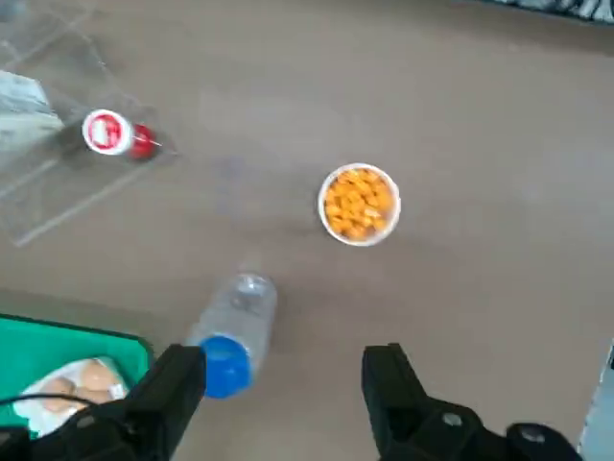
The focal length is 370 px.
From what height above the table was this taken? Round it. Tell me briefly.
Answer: The camera is 23 inches above the table.
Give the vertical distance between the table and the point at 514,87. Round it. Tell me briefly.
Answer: Measured up from the table, the point at 514,87 is at 0 inches.
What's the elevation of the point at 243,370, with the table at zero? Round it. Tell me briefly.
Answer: Measured up from the table, the point at 243,370 is at 10 inches.
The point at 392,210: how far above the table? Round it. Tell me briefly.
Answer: Measured up from the table, the point at 392,210 is at 2 inches.
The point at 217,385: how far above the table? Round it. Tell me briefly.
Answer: Measured up from the table, the point at 217,385 is at 10 inches.
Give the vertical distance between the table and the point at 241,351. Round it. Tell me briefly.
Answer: The point at 241,351 is 9 inches above the table.
